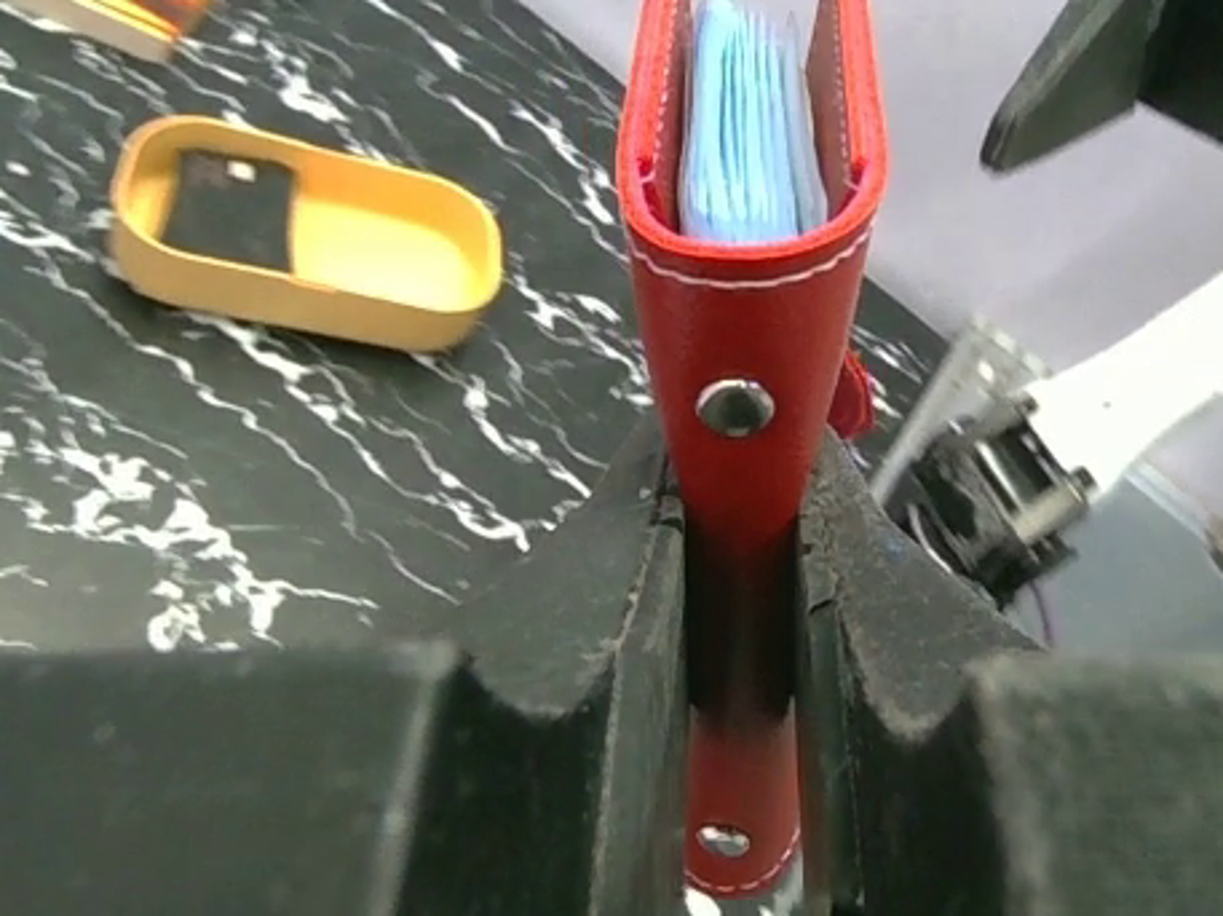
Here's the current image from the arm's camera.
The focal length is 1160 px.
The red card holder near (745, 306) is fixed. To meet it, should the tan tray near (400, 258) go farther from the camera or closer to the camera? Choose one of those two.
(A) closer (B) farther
(A)
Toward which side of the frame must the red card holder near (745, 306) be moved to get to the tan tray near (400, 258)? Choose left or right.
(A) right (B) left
(B)
